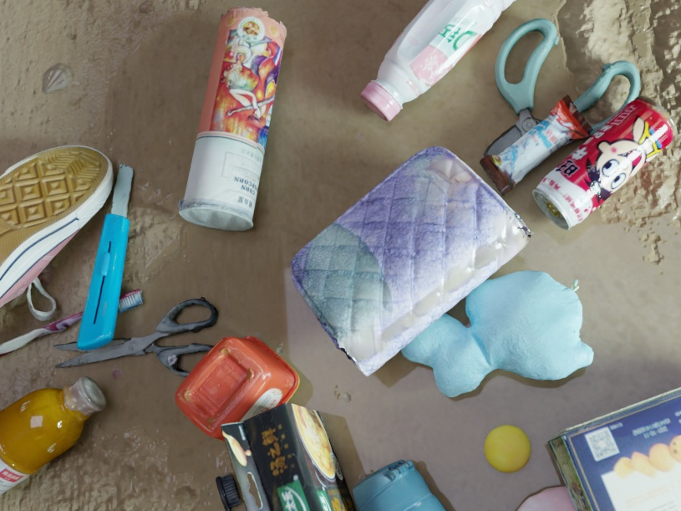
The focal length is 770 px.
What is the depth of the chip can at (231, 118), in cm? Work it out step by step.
Edges: (253, 8), (213, 229)
Actual span across the line of sight: about 22.5 cm
Span in the image = sqrt((253 - 213)^2 + (229 - 8)^2) = 225 px
Distance from the camera = focal length * actual span / span in the image = 770 * 22.5 / 225 = 77.0 cm
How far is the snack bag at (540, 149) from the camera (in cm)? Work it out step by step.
Edges: (490, 178), (581, 115)
Actual span across the line of sight: about 10.5 cm
Span in the image = sqrt((581 - 490)^2 + (178 - 115)^2) = 111 px
Distance from the camera = focal length * actual span / span in the image = 770 * 10.5 / 111 = 72.8 cm
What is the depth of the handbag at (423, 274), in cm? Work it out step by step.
Edges: (324, 330), (494, 189)
Actual span across the line of sight: about 20.0 cm
Span in the image = sqrt((494 - 324)^2 + (330 - 189)^2) = 221 px
Distance from the camera = focal length * actual span / span in the image = 770 * 20.0 / 221 = 69.7 cm
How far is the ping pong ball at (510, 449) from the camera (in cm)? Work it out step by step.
Edges: (508, 424), (508, 473)
Actual span across the line of sight: about 4.2 cm
Span in the image = 473 - 424 = 49 px
Distance from the camera = focal length * actual span / span in the image = 770 * 4.2 / 49 = 66.0 cm
